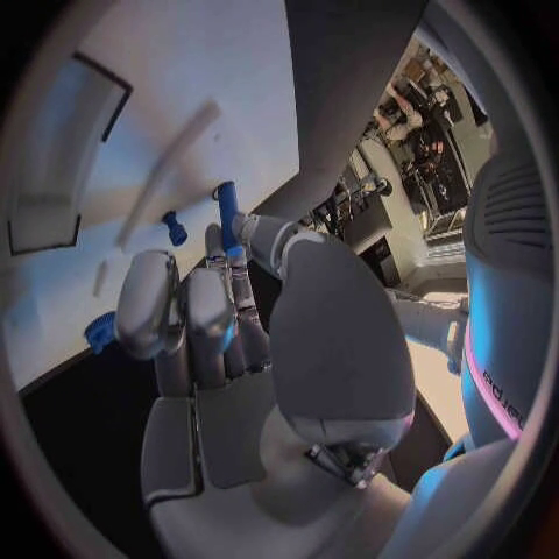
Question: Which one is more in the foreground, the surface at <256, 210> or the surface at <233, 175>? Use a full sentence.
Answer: Looking at the surface at <256, 210> and the surface at <233, 175>, the camera sits closer to the surface at <233, 175>.

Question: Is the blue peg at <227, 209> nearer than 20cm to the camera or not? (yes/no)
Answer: Yes

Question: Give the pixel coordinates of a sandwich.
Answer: I can't tell, because I don't see any sandwich.

